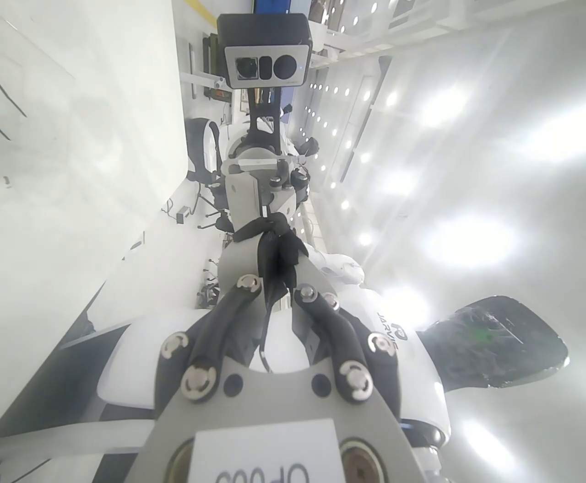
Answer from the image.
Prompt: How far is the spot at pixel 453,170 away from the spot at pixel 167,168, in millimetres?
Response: 5144 millimetres

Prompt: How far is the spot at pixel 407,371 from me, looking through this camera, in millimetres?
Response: 354 millimetres

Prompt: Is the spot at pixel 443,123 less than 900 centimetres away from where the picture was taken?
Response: yes

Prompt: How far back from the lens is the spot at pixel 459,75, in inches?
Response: 154.0 inches

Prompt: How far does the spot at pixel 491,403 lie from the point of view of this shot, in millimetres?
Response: 3026 millimetres

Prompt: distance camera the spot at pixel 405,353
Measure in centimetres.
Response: 37.2 centimetres

